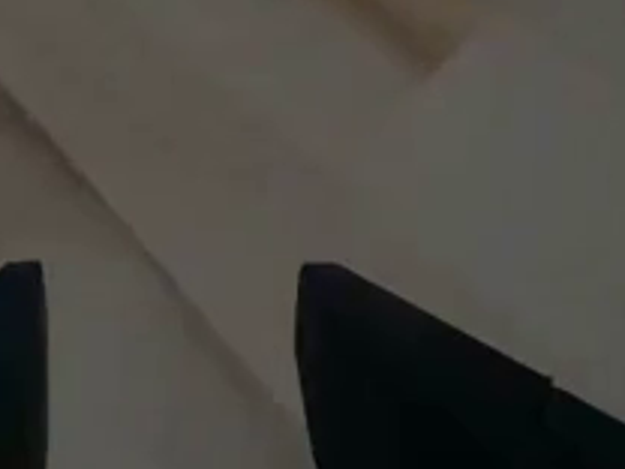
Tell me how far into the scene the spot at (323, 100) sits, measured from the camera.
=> 8.8 in
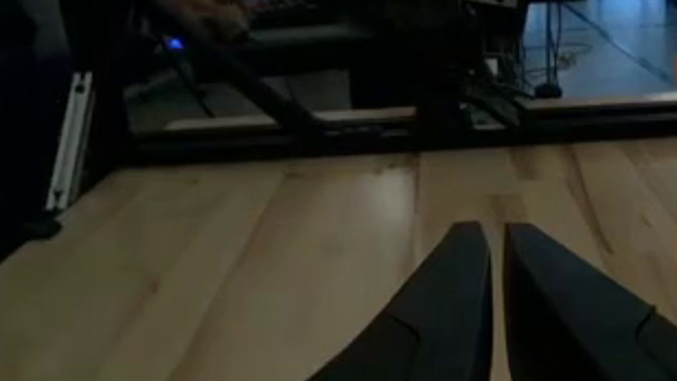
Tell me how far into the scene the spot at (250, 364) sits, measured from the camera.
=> 17.1 in
